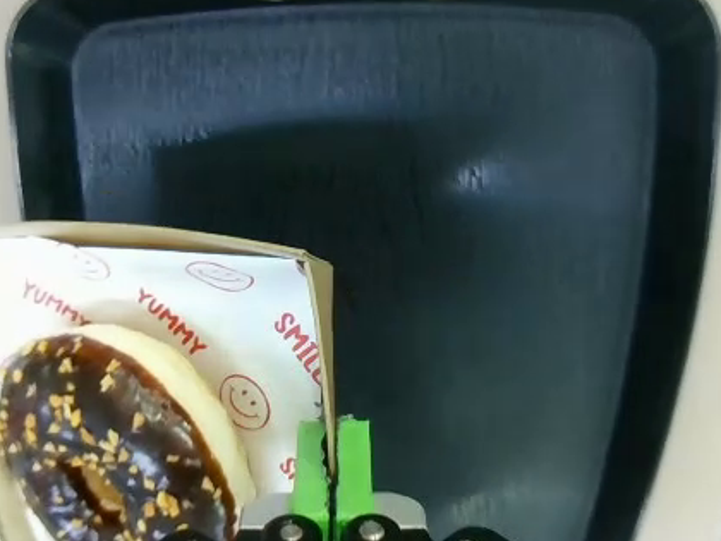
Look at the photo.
Nearer to camera: the point at (553, 230), or the point at (67, 340)?
Should be the point at (67, 340).
What is the direct line distance between the point at (443, 347) and the point at (651, 90) (m)? Round it.
I get 0.14 m.
The point at (443, 347) or the point at (651, 90): which one is nearer the camera?
I'd say the point at (651, 90).
